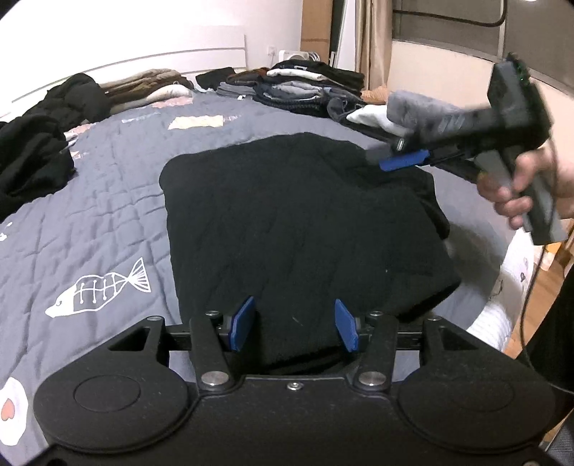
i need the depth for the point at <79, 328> Roughly 18.4 cm.
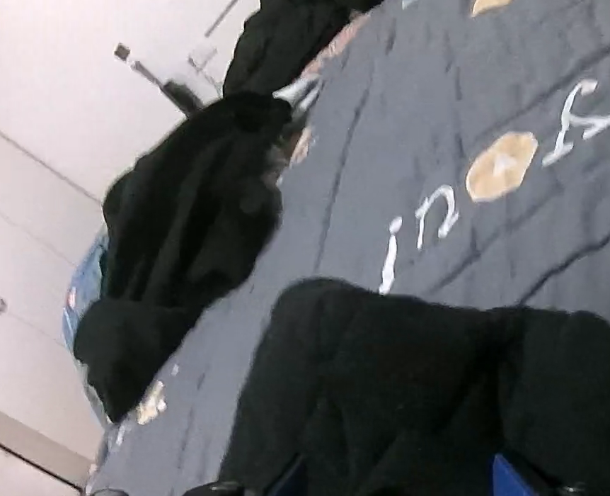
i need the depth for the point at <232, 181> Roughly 78.7 cm.
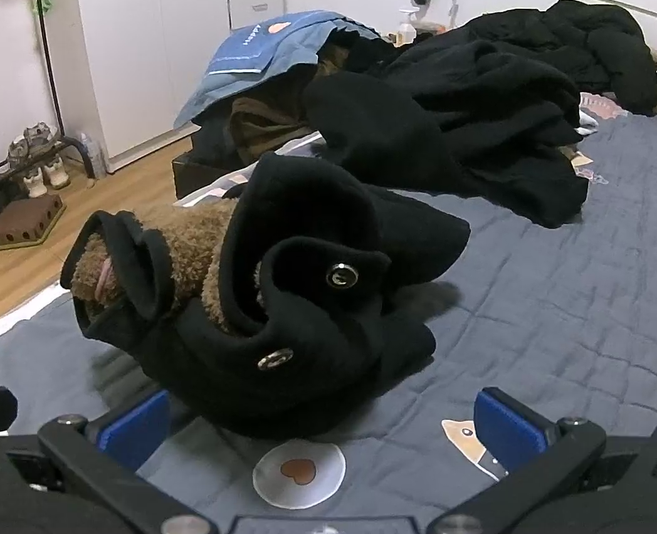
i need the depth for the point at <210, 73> Roughly 114.6 cm.
